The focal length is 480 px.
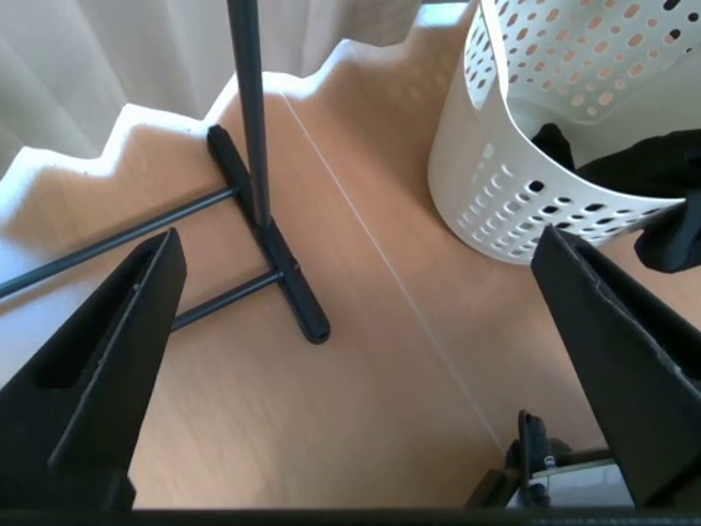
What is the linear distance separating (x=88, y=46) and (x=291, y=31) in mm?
302

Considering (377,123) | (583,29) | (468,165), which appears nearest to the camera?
(468,165)

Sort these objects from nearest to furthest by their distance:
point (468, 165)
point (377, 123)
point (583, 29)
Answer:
point (468, 165), point (583, 29), point (377, 123)

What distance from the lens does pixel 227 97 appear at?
85.1cm

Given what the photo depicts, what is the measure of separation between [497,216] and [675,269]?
22.8 cm

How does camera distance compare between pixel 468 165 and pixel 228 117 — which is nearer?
pixel 468 165

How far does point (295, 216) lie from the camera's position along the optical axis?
804 millimetres

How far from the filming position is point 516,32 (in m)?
0.746

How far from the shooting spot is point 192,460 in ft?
2.166

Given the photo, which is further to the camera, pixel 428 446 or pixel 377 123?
pixel 377 123

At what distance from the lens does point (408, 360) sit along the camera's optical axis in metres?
0.751

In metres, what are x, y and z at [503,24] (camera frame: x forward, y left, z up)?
(0.715, -0.226, 0.354)

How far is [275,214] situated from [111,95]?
1.042ft

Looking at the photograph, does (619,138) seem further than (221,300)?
Yes

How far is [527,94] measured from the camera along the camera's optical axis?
34.34 inches

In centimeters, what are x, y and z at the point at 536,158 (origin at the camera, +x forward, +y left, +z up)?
(51.5, -19.7, 11.1)

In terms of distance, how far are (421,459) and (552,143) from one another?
59.9cm

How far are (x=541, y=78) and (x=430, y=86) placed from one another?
0.198 meters

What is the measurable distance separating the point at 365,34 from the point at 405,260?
1.403ft

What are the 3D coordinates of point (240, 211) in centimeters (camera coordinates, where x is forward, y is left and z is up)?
(79.3, 18.4, 8.7)

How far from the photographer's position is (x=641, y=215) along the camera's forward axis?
1.848 ft

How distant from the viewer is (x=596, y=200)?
1.763 ft

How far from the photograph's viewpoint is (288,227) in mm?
796
